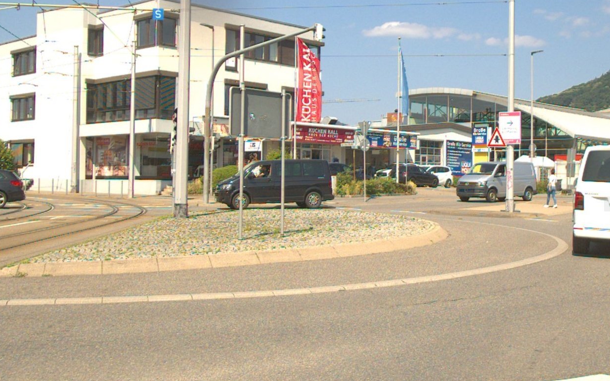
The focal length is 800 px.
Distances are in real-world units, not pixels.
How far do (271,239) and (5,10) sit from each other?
12.4m

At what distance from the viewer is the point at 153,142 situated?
52993 millimetres

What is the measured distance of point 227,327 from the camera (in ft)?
24.8

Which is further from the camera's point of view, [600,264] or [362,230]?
[362,230]

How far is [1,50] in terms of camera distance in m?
67.0

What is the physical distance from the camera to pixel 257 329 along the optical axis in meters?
7.68

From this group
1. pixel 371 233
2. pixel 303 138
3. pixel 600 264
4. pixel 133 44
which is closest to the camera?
pixel 600 264

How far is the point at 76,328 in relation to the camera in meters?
7.57

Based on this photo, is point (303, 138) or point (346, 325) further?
point (303, 138)

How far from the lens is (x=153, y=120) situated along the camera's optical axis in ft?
154

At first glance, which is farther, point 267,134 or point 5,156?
point 5,156

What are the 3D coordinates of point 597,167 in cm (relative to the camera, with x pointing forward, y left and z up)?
(1374, -514, 38)

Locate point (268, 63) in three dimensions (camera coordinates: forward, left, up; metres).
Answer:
(54.57, 2.51, 8.30)

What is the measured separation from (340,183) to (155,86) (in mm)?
15085

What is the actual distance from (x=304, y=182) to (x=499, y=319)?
2485cm

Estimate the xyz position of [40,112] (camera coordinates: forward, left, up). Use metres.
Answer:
(56.27, 18.39, 5.18)

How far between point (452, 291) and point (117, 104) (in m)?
47.9

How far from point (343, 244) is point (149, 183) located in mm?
37223

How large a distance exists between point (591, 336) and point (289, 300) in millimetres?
3408

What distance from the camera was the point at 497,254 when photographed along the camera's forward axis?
536 inches

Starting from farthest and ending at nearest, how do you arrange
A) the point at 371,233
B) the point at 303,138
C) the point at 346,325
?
1. the point at 303,138
2. the point at 371,233
3. the point at 346,325

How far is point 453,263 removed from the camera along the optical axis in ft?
40.2

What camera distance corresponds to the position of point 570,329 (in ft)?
24.9
